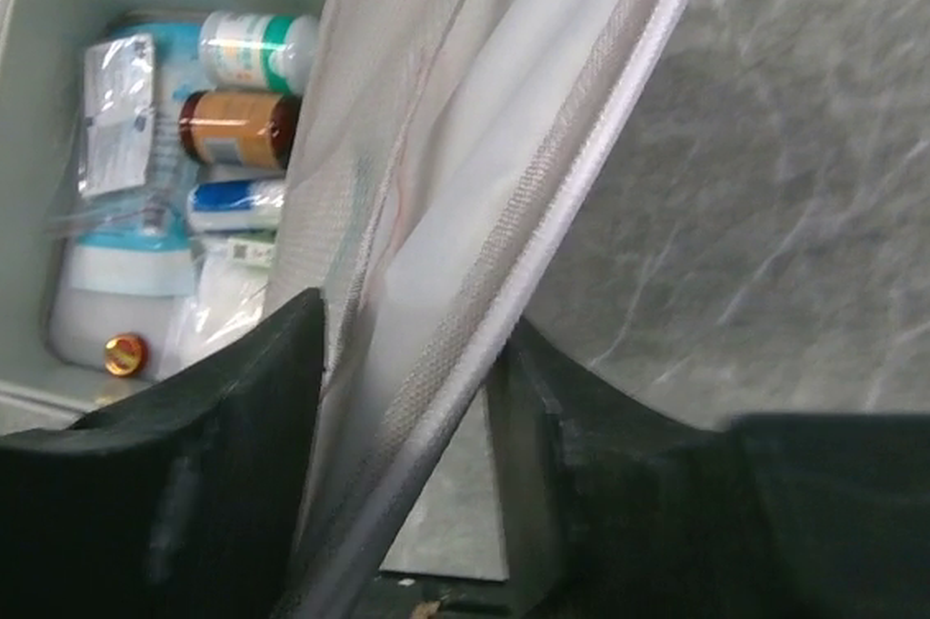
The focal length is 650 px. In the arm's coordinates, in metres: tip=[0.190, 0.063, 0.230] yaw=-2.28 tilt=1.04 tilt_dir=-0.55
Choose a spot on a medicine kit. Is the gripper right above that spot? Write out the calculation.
Medicine kit: at (214, 173)
Spot straight below the gripper: (524, 311)
Offset right in the image ≈ -0.182 m
Offset up in the image ≈ 0.081 m
Image right, in the arm's axes = (cos(yaw), sin(yaw)) = (cos(-2.28), sin(-2.28)) = (-0.651, -0.759)
Image up, in the arm's axes = (-sin(yaw), cos(yaw)) = (0.759, -0.651)
Move = offset right · image right + offset up · image up = -0.182 · (-0.651, -0.759) + 0.081 · (0.759, -0.651) = (0.180, 0.085) m
Target = tip + move = (0.190, 0.063) + (0.180, 0.085) = (0.370, 0.148) m
Length of the move = √(0.180² + 0.085²) = 0.199 m
Lined up (within 0.02 m)? 0.199 ≥ 0.02, so no
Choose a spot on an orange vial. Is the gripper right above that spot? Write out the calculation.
Orange vial: at (237, 128)
Spot straight below the gripper: (524, 311)
Offset right in the image ≈ -0.151 m
Offset up in the image ≈ 0.099 m
Image right, in the arm's axes = (cos(yaw), sin(yaw)) = (cos(-2.28), sin(-2.28)) = (-0.651, -0.759)
Image up, in the arm's axes = (-sin(yaw), cos(yaw)) = (0.759, -0.651)
Move = offset right · image right + offset up · image up = -0.151 · (-0.651, -0.759) + 0.099 · (0.759, -0.651) = (0.173, 0.050) m
Target = tip + move = (0.190, 0.063) + (0.173, 0.050) = (0.363, 0.113) m
Length of the move = √(0.173² + 0.050²) = 0.180 m
Lined up (within 0.02 m)? 0.180 ≥ 0.02, so no
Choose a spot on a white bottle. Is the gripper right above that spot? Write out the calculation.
White bottle: at (247, 50)
Spot straight below the gripper: (524, 311)
Offset right in the image ≈ -0.147 m
Offset up in the image ≈ 0.145 m
Image right, in the arm's axes = (cos(yaw), sin(yaw)) = (cos(-2.28), sin(-2.28)) = (-0.651, -0.759)
Image up, in the arm's axes = (-sin(yaw), cos(yaw)) = (0.759, -0.651)
Move = offset right · image right + offset up · image up = -0.147 · (-0.651, -0.759) + 0.145 · (0.759, -0.651) = (0.206, 0.017) m
Target = tip + move = (0.190, 0.063) + (0.206, 0.017) = (0.396, 0.080) m
Length of the move = √(0.206² + 0.017²) = 0.207 m
Lined up (within 0.02 m)? 0.207 ≥ 0.02, so no
